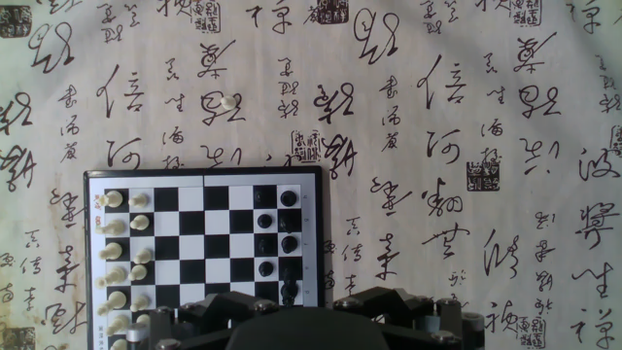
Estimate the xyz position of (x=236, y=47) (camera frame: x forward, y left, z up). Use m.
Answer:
(0.422, 0.074, 0.119)

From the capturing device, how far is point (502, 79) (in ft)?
1.393

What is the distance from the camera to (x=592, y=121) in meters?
0.426

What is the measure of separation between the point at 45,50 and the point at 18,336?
273 mm

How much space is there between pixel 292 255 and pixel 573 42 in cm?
33.9

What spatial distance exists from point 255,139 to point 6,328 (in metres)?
0.298

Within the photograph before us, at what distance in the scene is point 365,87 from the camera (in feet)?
1.390

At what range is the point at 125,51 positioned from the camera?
1.376 ft

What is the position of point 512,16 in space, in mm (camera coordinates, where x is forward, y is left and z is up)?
(424, -191, 149)

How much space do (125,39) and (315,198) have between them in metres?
0.235

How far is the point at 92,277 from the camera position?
0.407 metres

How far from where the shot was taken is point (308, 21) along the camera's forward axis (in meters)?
0.423

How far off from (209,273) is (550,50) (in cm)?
38.8

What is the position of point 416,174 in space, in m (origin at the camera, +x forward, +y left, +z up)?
(0.425, -0.099, -0.003)

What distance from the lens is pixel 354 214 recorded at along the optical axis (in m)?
0.424

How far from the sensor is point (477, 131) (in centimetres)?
42.5

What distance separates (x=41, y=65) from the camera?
1.364 feet

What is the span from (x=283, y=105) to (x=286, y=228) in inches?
4.66
